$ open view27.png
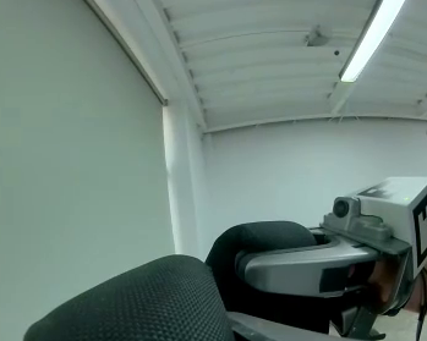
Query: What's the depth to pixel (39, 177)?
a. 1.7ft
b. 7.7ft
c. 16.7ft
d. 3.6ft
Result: a
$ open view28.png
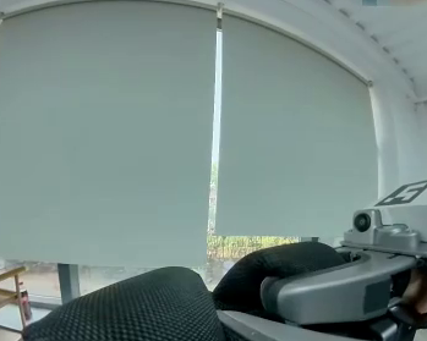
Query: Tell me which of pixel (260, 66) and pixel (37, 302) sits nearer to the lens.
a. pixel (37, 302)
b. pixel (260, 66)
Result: a
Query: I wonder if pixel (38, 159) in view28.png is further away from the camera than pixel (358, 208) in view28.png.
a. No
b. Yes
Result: a
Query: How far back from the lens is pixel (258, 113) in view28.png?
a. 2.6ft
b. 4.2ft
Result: b
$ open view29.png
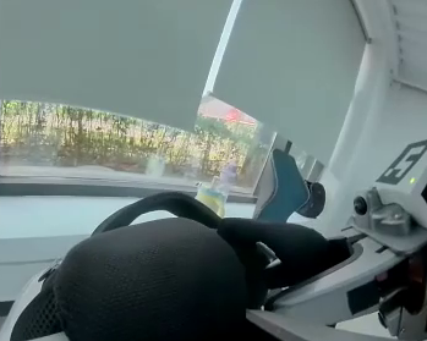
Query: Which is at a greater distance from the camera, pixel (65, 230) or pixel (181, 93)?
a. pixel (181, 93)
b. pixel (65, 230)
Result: a
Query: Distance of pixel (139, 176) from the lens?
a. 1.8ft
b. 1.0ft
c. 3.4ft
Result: c
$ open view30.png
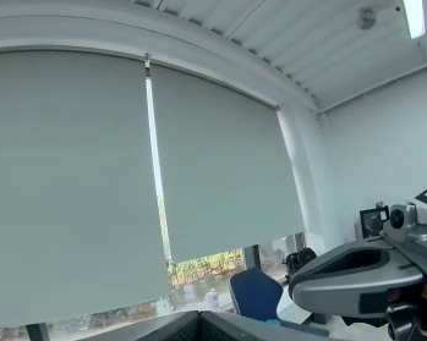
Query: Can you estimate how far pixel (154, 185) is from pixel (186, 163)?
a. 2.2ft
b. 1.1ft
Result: b
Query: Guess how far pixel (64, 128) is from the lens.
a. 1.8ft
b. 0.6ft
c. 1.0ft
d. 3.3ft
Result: d
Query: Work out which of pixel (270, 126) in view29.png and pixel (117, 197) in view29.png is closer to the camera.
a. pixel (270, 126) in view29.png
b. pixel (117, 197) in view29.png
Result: b
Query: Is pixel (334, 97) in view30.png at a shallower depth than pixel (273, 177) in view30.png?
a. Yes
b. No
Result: b
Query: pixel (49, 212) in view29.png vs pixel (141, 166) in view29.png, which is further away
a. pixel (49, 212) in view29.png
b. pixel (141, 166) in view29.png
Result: b
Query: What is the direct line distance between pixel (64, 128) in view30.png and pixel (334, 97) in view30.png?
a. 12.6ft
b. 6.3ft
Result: a
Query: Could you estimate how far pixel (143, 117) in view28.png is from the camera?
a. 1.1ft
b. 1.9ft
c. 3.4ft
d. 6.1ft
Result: c
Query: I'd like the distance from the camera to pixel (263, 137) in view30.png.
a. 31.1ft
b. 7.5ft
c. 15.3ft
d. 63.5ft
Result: b
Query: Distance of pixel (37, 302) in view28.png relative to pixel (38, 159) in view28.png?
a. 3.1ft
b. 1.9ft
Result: a
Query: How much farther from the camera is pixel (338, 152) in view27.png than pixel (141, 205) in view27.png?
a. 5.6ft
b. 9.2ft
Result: a
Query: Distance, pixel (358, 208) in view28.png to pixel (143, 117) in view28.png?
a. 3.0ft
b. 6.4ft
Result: b
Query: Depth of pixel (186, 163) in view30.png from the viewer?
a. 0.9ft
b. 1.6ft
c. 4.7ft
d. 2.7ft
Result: c
